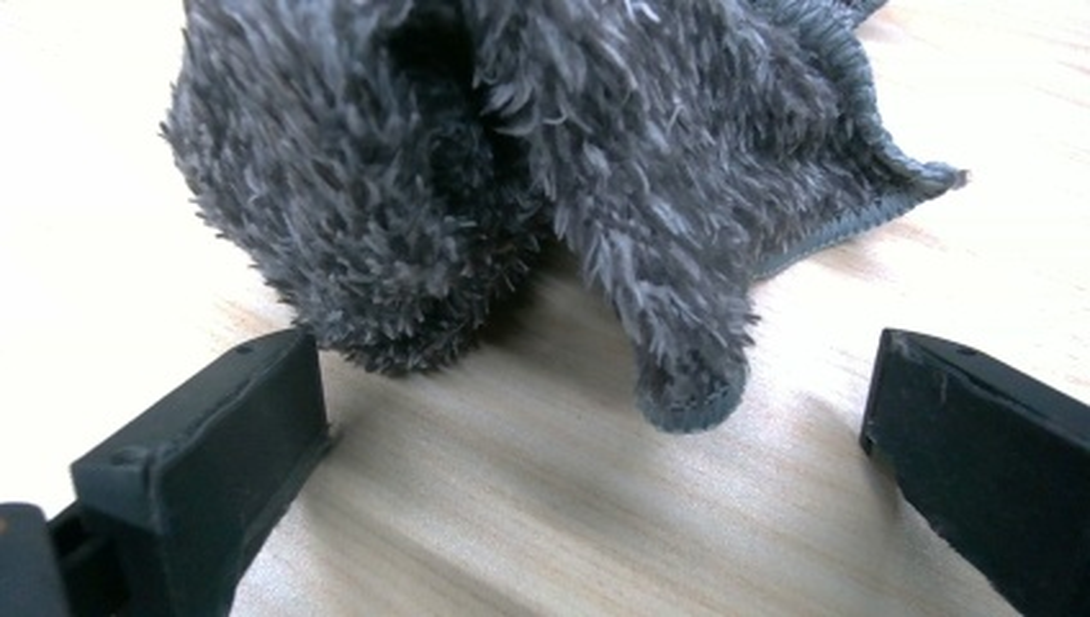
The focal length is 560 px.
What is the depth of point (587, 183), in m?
0.063
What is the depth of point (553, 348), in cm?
10.6
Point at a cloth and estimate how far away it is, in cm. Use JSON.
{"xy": [541, 178], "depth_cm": 6.4}
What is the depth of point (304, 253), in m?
0.070
